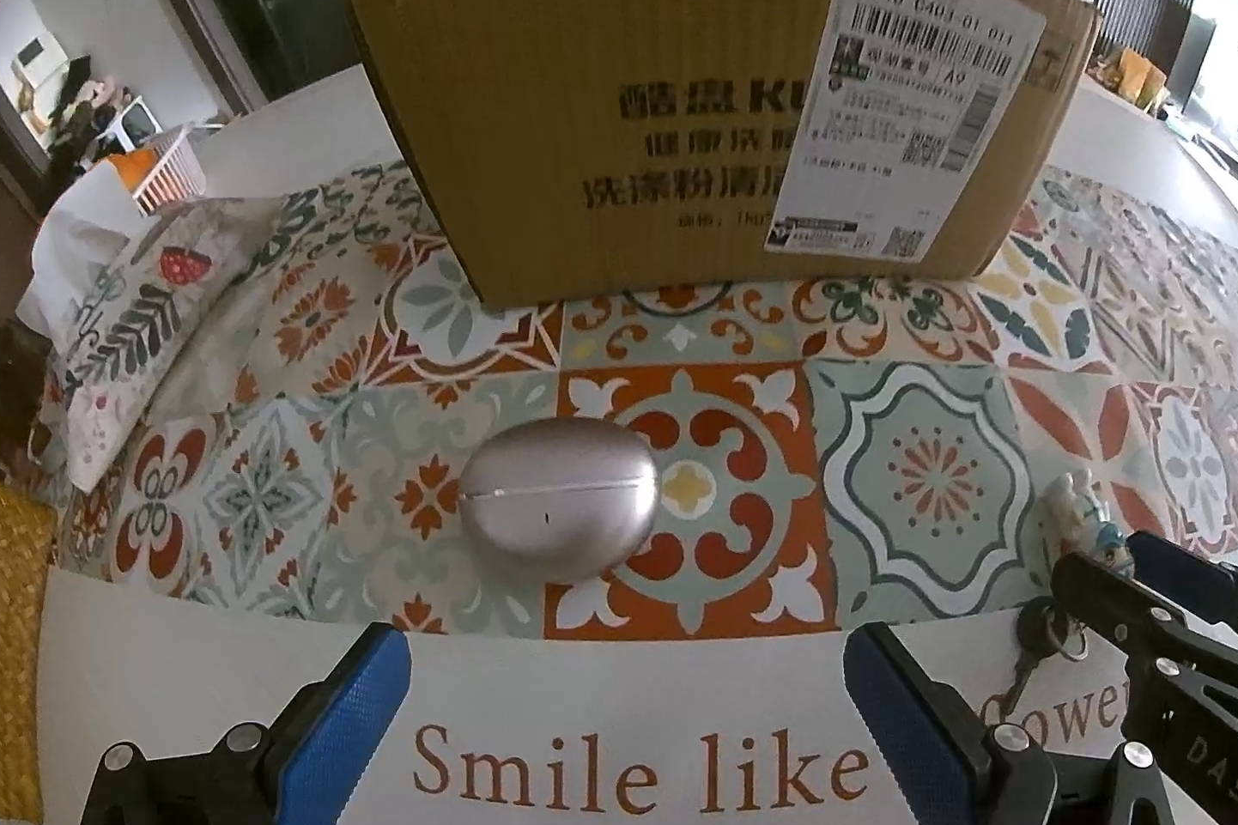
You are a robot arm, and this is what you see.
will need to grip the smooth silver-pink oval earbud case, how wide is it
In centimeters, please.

6.2 cm

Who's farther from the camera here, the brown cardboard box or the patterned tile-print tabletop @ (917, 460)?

the patterned tile-print tabletop

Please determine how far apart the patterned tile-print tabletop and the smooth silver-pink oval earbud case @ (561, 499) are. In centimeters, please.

12.8 cm

